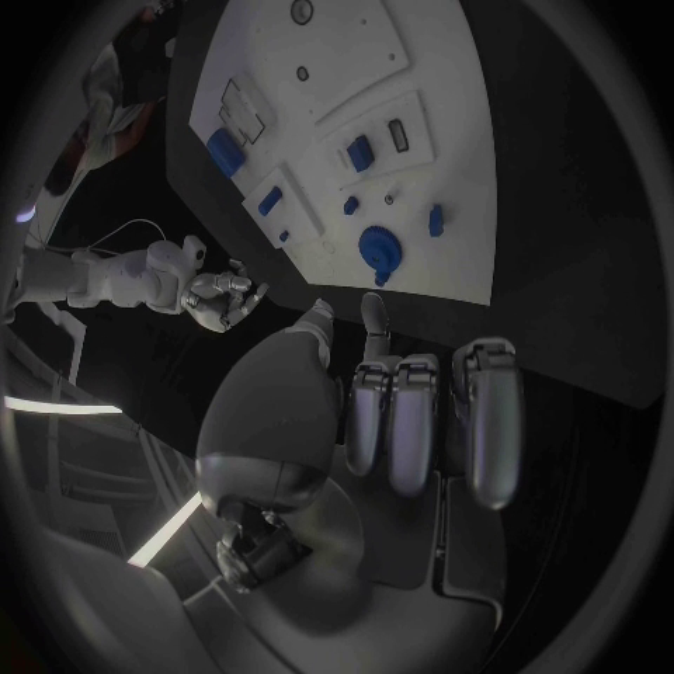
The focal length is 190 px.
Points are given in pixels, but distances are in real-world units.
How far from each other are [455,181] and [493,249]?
0.236 ft

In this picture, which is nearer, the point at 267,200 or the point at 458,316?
the point at 267,200

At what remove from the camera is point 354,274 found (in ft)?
1.103

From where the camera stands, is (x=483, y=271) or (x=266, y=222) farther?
(x=266, y=222)

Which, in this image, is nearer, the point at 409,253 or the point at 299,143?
the point at 299,143

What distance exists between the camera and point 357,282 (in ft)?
1.149

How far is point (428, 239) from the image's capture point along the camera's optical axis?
0.650 ft

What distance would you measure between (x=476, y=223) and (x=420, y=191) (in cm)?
6.3

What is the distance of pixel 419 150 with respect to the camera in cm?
12.4

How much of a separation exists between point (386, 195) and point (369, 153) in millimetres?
39

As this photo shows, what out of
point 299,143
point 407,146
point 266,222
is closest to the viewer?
point 407,146

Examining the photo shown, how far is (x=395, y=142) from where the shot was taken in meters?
0.128

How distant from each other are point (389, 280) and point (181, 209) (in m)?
0.759

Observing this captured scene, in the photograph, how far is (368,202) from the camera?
8.10 inches

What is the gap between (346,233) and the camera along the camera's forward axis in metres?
0.267

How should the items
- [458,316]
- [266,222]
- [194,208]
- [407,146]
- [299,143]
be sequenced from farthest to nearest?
1. [194,208]
2. [266,222]
3. [458,316]
4. [299,143]
5. [407,146]

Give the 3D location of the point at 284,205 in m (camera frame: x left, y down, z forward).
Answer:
(0.084, -0.164, 0.259)

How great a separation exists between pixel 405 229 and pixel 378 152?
0.084 m

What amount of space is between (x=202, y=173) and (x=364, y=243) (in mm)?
399

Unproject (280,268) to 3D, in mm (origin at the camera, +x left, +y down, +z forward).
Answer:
(159, -151, 487)

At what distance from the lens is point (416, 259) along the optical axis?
232mm

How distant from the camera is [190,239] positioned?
0.258 meters

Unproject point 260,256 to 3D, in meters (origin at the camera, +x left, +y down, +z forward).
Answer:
(0.220, -0.185, 0.489)
